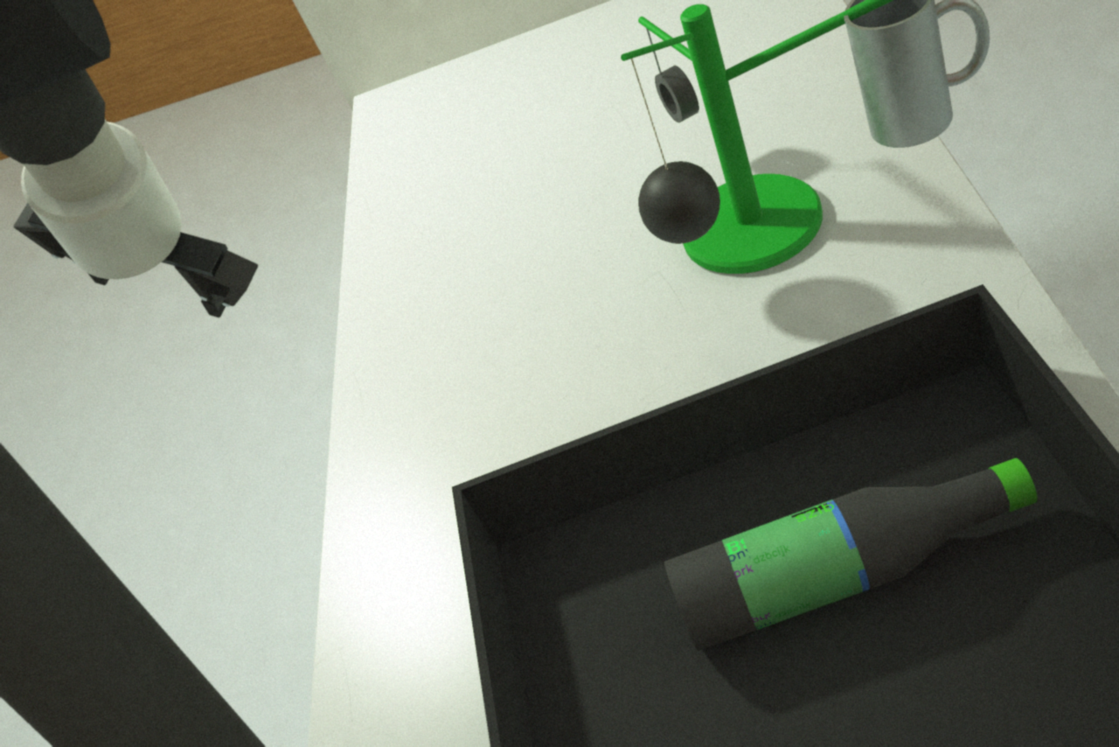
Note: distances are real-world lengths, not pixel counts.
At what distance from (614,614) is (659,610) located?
33mm

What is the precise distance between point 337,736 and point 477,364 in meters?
0.35

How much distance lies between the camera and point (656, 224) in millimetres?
863

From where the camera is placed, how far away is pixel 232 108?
3.60 m

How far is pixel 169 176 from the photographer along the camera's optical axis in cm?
340.4

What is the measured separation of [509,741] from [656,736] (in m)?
0.10

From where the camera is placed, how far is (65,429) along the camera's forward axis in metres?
2.63

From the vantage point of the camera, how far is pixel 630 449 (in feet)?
2.56

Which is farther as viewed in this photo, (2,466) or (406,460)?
(406,460)

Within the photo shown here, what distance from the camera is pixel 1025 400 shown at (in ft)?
2.40

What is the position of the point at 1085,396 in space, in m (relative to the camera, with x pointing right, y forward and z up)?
(0.364, 0.747, -0.016)

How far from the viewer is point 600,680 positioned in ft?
2.35

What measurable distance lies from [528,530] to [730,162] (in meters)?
0.36

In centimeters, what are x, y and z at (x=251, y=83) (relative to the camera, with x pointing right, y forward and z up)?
(-105.4, 368.8, 99.1)

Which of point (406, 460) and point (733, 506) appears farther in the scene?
point (406, 460)

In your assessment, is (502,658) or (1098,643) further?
(502,658)

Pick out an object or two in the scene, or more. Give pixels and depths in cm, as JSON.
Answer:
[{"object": "bottle", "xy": [832, 551], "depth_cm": 66.2}, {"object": "mug", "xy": [909, 67], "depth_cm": 81.5}]

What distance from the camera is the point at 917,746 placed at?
0.62 m
